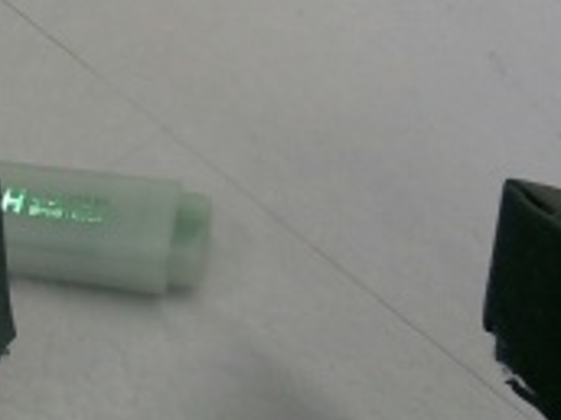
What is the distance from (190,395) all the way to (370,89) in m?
0.102

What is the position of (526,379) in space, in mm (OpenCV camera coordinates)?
(31, 22, 97)

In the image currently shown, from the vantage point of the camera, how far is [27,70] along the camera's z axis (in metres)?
0.191

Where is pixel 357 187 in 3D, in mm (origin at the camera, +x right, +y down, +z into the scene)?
(18, -6, 182)

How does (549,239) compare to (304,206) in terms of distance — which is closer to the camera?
(549,239)

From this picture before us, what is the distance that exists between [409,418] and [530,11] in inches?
5.63

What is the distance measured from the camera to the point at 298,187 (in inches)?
7.08

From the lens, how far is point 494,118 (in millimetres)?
202

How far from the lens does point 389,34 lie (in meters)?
0.217

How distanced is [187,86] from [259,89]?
2.0 cm

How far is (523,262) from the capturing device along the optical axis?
0.096 meters

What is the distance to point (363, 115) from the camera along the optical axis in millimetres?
197

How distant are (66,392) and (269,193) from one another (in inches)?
2.68

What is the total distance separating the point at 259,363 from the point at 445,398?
3.9cm

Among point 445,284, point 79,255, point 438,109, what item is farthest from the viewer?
point 438,109

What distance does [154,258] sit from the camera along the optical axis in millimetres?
147

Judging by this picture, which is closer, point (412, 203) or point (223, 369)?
point (223, 369)

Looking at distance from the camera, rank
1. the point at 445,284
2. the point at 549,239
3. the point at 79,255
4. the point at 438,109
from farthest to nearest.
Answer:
the point at 438,109 → the point at 445,284 → the point at 79,255 → the point at 549,239

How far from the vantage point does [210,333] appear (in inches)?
6.06

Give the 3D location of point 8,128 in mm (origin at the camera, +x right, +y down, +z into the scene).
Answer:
(-72, -21, 178)

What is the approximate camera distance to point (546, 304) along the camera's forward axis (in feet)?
0.302

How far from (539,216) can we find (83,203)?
3.69 inches

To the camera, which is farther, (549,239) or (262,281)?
(262,281)
